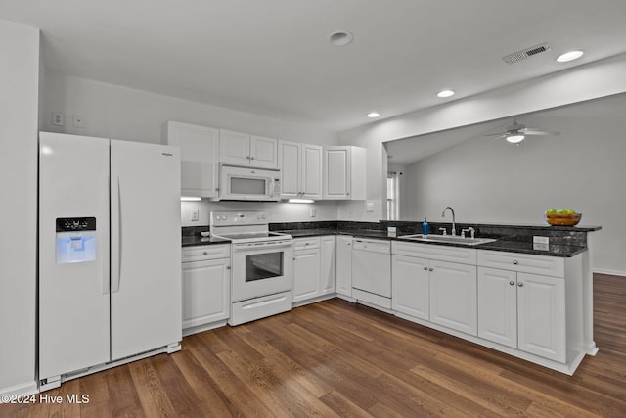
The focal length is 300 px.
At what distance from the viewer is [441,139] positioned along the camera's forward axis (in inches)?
164

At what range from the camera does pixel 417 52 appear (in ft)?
7.92

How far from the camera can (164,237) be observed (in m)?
2.57

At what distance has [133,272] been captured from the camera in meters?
2.42

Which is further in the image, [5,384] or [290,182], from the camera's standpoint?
[290,182]

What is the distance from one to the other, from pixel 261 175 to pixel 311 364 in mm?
2167

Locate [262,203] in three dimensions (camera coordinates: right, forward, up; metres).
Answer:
(-0.68, 4.09, 0.08)

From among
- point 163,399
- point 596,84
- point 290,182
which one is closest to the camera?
point 163,399

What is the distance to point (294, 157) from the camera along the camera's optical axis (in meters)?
4.07

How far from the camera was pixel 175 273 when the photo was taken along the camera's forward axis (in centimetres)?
263

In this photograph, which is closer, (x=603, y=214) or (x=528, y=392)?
(x=528, y=392)

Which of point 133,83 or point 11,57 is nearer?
point 11,57

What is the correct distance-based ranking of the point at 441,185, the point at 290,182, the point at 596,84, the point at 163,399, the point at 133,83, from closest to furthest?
the point at 163,399 → the point at 596,84 → the point at 133,83 → the point at 290,182 → the point at 441,185

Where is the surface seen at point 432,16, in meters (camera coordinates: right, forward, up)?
(0.77, 1.94, 1.23)

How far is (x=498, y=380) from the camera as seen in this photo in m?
2.16

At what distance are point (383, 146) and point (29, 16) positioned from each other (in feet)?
12.2

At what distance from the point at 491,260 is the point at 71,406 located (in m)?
3.22

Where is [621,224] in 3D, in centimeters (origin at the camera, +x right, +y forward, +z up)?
(471, 463, -24)

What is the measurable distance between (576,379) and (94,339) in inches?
138

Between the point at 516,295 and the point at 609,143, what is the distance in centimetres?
358

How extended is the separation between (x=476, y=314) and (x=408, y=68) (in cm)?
227

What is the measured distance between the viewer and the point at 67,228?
216 centimetres

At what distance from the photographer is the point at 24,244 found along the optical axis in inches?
80.1
